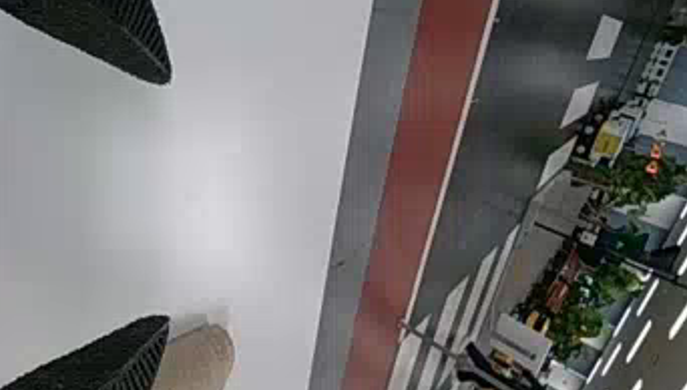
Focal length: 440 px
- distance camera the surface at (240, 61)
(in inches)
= 11.5
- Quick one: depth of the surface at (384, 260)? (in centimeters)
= 279.3
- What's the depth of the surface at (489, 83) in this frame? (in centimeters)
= 310.4
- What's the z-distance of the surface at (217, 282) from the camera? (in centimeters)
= 36.5
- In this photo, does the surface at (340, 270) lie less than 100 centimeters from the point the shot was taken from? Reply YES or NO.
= NO
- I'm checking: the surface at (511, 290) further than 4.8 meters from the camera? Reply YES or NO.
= YES
